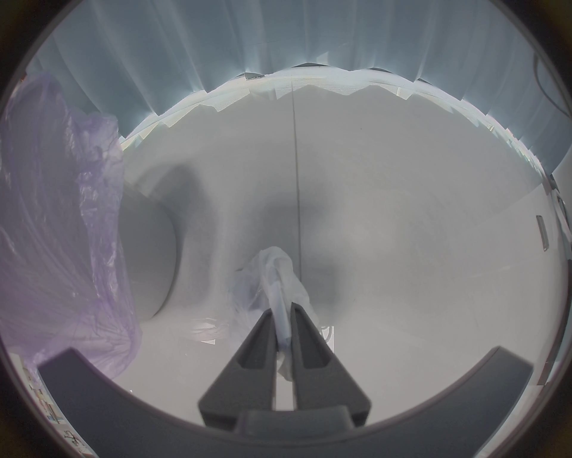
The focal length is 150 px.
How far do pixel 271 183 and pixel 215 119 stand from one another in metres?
0.264

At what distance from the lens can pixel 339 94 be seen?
270 millimetres

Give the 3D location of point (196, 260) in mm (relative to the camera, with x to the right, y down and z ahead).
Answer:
(-110, 39, 173)

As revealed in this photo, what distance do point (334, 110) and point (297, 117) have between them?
7.7cm

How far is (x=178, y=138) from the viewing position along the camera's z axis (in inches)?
11.75

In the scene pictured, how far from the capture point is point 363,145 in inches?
7.97

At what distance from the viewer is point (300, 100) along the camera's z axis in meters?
0.275

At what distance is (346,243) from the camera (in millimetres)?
156

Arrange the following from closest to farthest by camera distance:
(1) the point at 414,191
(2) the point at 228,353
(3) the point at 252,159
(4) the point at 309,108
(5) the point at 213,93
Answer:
(2) the point at 228,353, (1) the point at 414,191, (3) the point at 252,159, (4) the point at 309,108, (5) the point at 213,93

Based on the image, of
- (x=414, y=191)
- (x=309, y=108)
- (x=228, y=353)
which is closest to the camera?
(x=228, y=353)

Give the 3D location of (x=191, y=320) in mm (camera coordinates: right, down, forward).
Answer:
(-109, 106, 147)

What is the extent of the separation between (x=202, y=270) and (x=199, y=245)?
0.032 m

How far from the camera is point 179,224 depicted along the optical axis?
19.7cm

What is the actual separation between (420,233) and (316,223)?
127 millimetres

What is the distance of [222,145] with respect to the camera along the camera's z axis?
0.248 metres

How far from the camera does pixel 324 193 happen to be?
18.1 centimetres

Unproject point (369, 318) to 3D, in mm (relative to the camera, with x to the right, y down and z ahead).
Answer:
(83, 87, 126)

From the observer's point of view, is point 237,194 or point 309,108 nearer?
point 237,194

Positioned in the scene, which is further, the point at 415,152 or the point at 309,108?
the point at 309,108

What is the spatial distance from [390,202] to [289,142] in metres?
0.171

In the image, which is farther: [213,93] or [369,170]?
[213,93]

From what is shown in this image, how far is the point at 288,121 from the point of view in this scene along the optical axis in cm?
24.6

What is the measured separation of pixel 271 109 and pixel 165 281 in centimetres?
35.4
